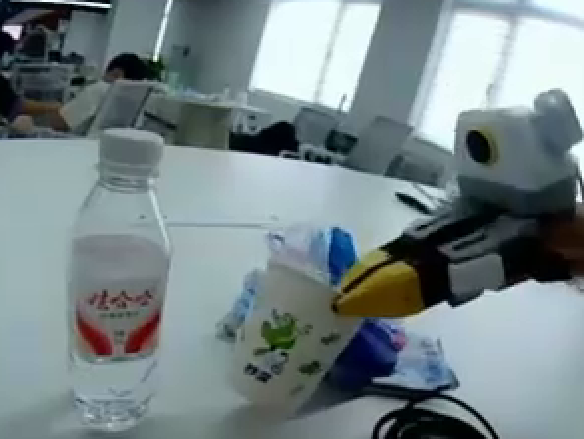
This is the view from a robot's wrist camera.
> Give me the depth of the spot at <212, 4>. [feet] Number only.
18.1
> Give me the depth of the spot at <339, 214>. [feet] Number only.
2.9
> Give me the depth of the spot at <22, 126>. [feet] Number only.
6.8
